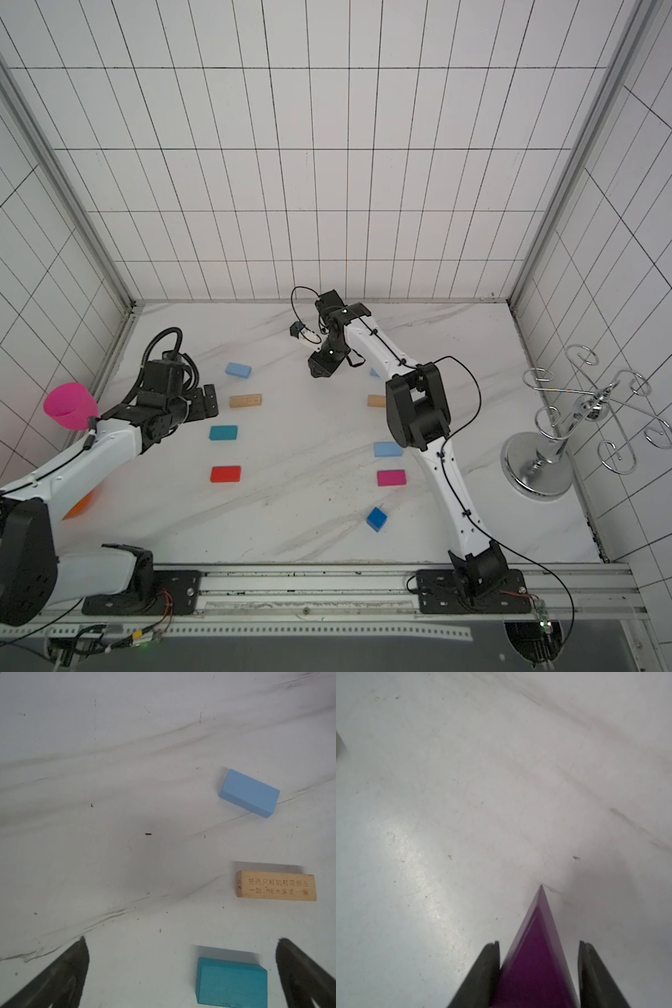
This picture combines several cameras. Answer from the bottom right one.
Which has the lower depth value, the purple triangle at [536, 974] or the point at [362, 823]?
the purple triangle at [536, 974]
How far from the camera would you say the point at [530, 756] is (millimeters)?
about 117 millimeters
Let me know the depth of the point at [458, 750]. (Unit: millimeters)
about 127 millimeters
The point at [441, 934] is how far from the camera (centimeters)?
about 13.5 centimeters
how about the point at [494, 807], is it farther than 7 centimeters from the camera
yes
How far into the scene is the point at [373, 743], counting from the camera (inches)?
about 5.5 inches
